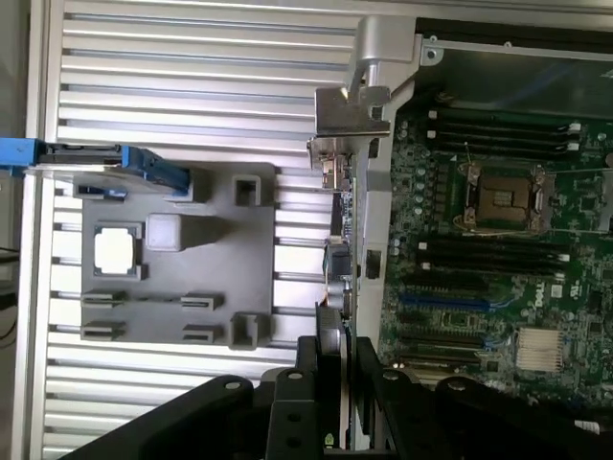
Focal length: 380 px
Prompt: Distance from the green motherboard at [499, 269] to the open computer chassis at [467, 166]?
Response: 11.5 cm.

